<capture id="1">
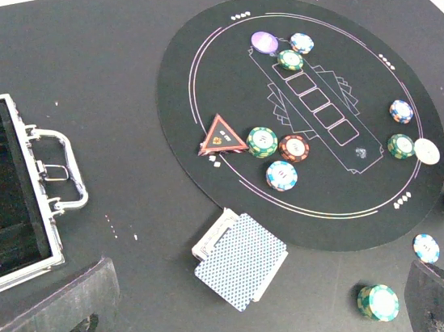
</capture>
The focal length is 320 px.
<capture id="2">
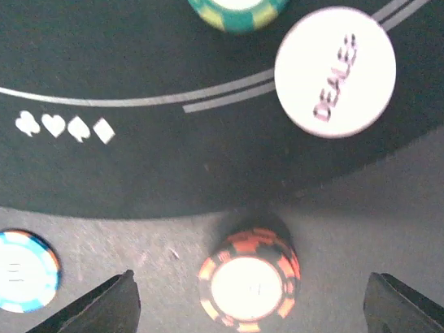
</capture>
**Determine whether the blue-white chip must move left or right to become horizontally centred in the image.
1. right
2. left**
1. right

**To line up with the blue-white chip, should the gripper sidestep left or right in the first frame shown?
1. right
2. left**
1. right

